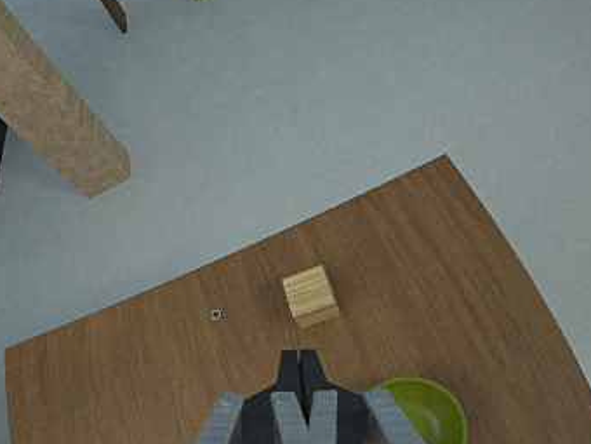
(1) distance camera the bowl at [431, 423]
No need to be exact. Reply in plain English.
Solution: Roughly 29 centimeters from the viewpoint.
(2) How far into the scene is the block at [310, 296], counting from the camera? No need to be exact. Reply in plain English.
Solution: Estimated at 33 centimeters.
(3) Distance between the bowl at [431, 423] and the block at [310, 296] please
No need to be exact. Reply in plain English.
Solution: Approximately 15 centimeters.
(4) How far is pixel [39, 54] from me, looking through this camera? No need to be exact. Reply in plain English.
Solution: About 101 centimeters from the camera.
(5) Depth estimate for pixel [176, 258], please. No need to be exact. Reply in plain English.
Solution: It's 124 centimeters away.
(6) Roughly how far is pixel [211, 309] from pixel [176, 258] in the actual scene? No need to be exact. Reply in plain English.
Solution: Close to 90 centimeters.
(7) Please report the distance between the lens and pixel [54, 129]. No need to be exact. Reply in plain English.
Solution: Estimated at 115 centimeters.
